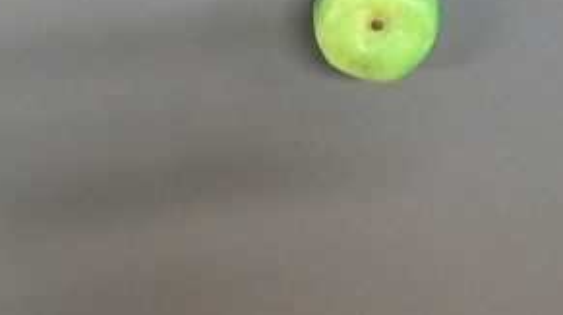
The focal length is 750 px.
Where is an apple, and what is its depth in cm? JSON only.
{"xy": [376, 4], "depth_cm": 43.0}
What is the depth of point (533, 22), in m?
0.497
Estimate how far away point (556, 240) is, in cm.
53.6
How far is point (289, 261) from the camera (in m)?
0.549
